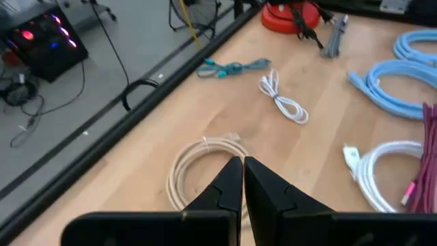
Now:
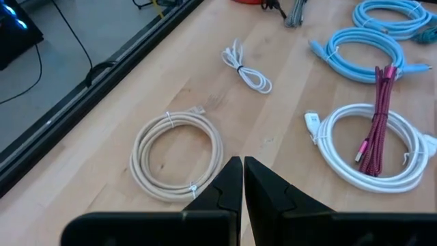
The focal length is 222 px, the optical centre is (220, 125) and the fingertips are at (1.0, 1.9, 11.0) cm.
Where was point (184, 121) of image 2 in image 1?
[219, 147]
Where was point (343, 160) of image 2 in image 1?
[387, 202]
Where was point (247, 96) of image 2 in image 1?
[283, 126]
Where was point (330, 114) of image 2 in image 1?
[371, 150]
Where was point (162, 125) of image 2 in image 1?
[199, 149]
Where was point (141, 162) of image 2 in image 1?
[177, 185]
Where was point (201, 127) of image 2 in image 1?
[236, 154]
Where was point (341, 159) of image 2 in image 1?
[385, 200]
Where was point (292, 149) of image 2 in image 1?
[330, 185]
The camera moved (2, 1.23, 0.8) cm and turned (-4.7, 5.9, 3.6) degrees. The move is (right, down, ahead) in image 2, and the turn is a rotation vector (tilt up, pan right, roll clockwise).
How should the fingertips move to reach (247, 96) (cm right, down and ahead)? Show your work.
Same point in image 1: (283, 126)
Lens distortion: small
Without the rotation = (283, 126) rotated by (4.7, -5.9, -3.6) degrees = (258, 105)
Shift in x = 258 − 247 = 11 px
Pixels from centre = 258 − 220 = 38 px
Depth = (focal length × move right − pixels from centre × move ahead) ÷ shift = (222 × 2 − 38 × 0.8) ÷ 11 = (444 − 30.4) ÷ 11 = 413.6 ÷ 11 = 37.6 cm
Right of the camera = (x − centre x) × depth ÷ focal length = (247 − 220) × 37.6 ÷ 222 = 4.6 cm
Down from the camera = (y − centre y) × depth ÷ focal length = (96 − 125) × 37.6 ÷ 222 = -4.9 cm
From the fingertips = (right, down, depth) − fingertips = (4.6, -4.9, 37.6) − (1.0, 1.9, 11.0) = (3.6, -6.8, 26.6) cm
Between the fingers? no
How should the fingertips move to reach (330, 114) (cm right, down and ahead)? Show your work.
Same point in image 1: (371, 150)
Lens distortion: small, but the point shifts too little to triangulate reliably
Depth ≈ 31.5 cm
Right of the camera = (x − centre x) × depth ÷ focal length = (330 − 220) × 31.5 ÷ 222 = 15.6 cm
Down from the camera = (y − centre y) × depth ÷ focal length = (114 − 125) × 31.5 ÷ 222 = -1.6 cm
From the fingertips = (right, down, depth) − fingertips = (15.6, -1.6, 31.5) − (1.0, 1.9, 11.0) = (14.6, -3.5, 20.5) cm
Between the fingers? no
